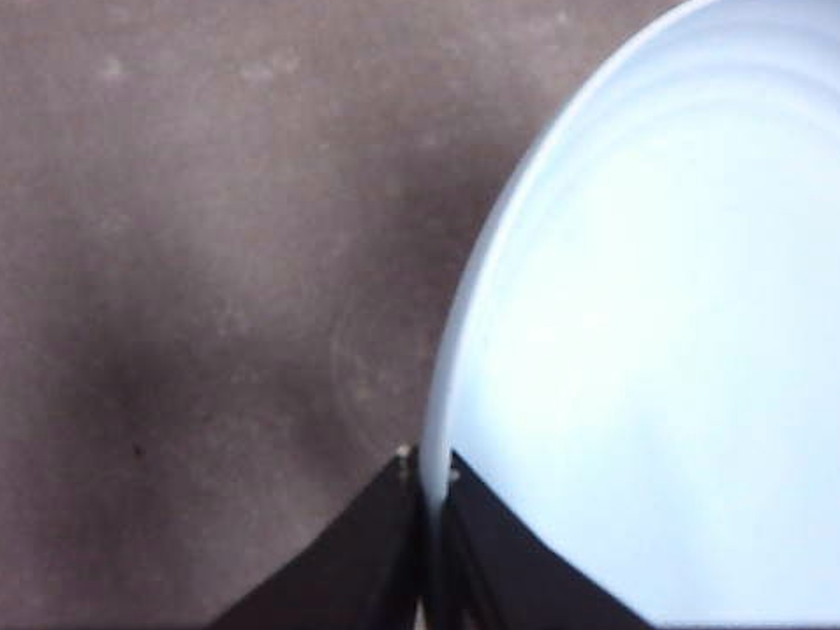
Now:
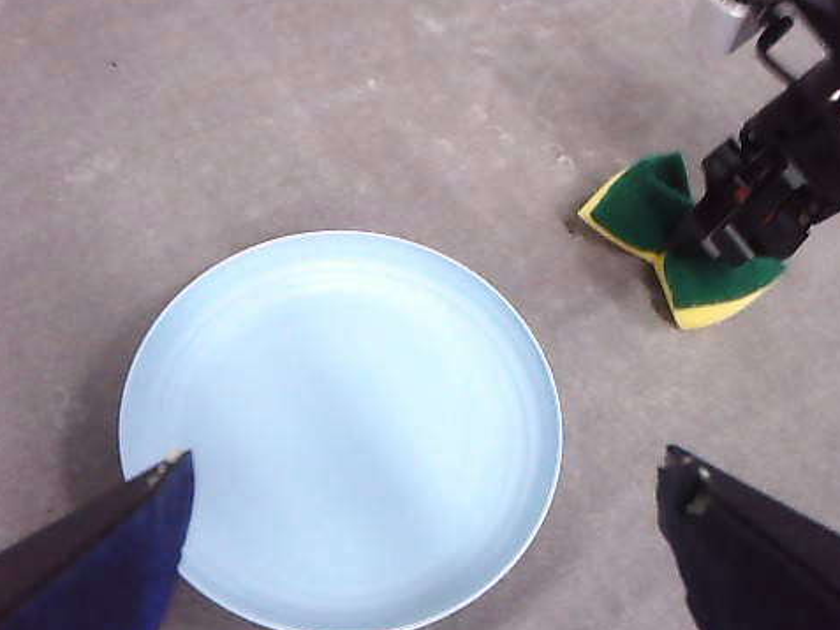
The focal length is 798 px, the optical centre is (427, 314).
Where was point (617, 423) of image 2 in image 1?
hidden
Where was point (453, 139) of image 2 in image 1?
hidden
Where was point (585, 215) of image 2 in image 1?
hidden
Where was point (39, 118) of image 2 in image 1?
[218, 4]
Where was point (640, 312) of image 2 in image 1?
hidden
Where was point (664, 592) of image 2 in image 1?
hidden
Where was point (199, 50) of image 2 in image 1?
out of view
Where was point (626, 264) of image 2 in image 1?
hidden
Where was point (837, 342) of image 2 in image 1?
out of view
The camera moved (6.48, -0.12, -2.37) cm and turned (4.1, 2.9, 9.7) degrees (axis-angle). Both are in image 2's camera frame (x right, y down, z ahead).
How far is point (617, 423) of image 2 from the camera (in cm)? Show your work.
In image 1: hidden, so can't triangulate
Estimated depth ≈ 41.8 cm
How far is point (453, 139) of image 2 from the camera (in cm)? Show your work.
In image 1: hidden, so can't triangulate
Estimated depth ≈ 51.1 cm
